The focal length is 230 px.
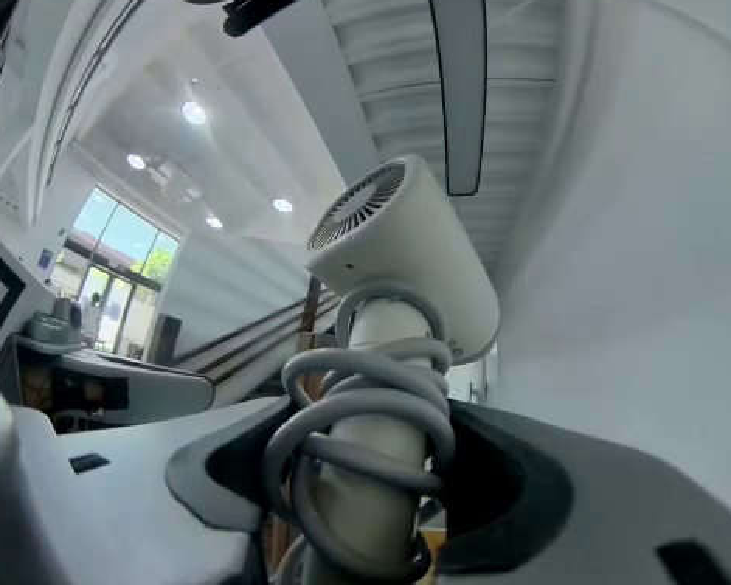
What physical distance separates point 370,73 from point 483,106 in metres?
0.666

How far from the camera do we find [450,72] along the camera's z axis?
2.266ft

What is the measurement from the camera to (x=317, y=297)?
374.5cm

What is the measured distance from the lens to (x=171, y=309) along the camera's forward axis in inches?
61.96

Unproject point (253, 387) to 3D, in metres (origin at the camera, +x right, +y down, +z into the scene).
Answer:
(-1.255, 1.078, 2.409)

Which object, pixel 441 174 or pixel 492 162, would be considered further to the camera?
pixel 441 174

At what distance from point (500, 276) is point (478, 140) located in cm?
210.0

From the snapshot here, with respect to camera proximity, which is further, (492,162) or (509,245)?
(509,245)

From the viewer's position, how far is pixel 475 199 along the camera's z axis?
6.059ft

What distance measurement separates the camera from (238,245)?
7.467ft

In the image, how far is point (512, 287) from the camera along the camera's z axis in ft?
7.123

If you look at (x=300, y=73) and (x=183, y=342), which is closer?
(x=300, y=73)

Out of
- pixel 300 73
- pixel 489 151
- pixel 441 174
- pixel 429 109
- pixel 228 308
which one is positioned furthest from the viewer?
pixel 228 308

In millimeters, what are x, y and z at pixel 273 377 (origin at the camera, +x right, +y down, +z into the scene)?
(-1124, 1060, 2701)

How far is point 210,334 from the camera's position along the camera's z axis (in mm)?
1932

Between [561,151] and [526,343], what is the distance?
148.2 centimetres

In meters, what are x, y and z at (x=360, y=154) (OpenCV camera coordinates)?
(-0.031, -0.896, 1.369)

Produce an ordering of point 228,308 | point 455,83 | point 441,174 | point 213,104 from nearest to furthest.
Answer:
point 455,83 → point 441,174 → point 228,308 → point 213,104

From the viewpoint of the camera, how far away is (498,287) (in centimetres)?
275.7

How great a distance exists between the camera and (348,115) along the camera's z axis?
1137 mm

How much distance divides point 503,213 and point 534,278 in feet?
2.428

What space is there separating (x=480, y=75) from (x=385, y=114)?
2.297 feet

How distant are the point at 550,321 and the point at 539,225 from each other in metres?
0.695
